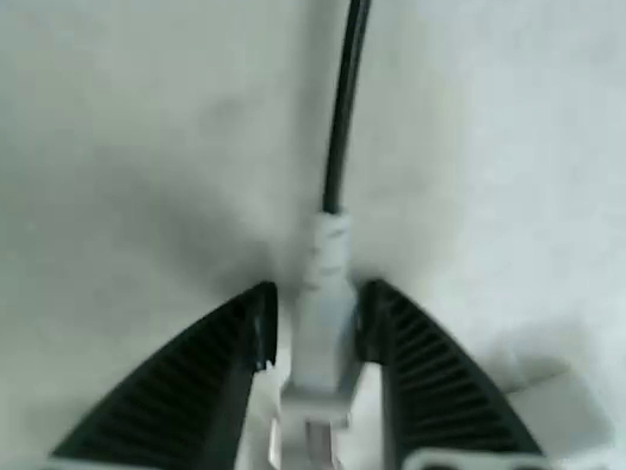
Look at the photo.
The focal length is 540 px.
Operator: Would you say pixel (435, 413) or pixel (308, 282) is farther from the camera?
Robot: I'd go with pixel (308, 282).
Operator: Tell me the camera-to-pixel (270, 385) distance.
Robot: Looks like 5.5 inches.
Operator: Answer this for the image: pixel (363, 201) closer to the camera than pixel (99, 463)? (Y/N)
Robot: N
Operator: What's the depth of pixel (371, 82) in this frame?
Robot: I'd estimate 4.3 inches.
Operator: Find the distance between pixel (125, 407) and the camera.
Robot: It's 3.6 inches away.
